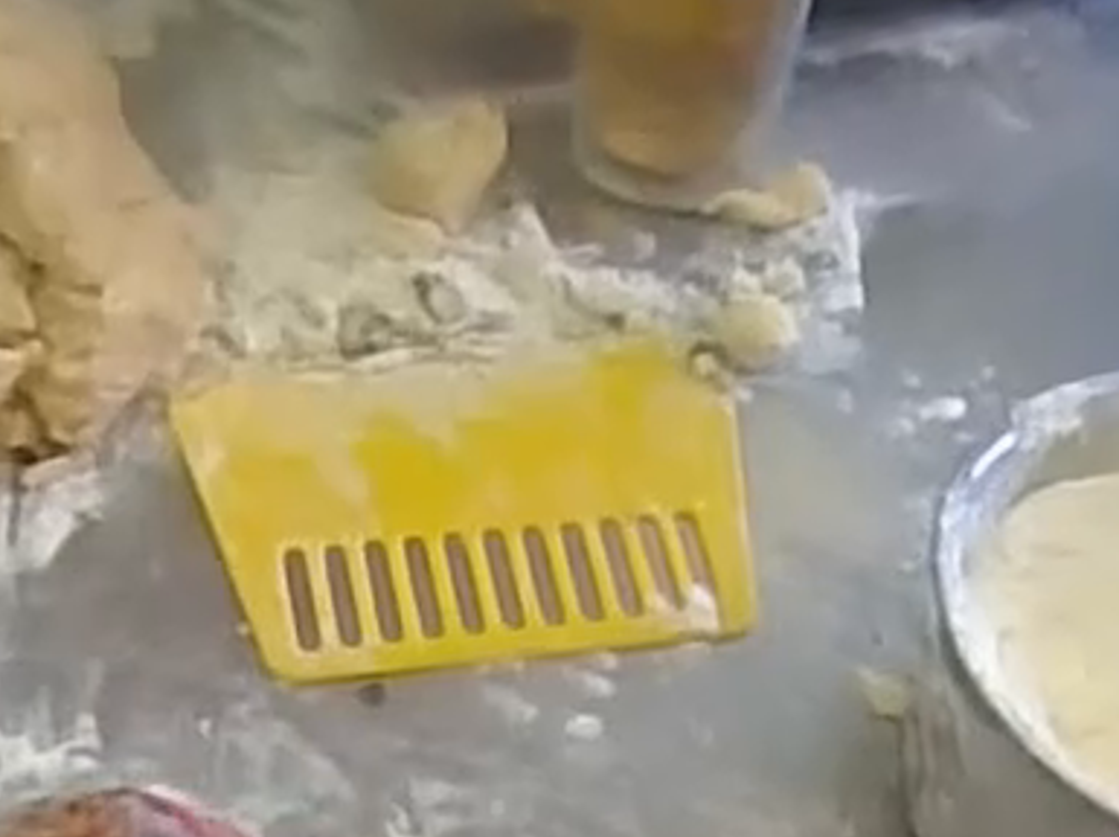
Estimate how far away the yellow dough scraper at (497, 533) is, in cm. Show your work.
Edges: (208, 533), (745, 474)
Physical span ≈ 16.3 cm
Span in pixels = √((745 - 208)² + (533 - 474)²) = 540 px
Focal length ≈ 2080 px
Distance = focal length × physical span / span in pixels = 2080 × 16.3 / 540 = 62.8 cm
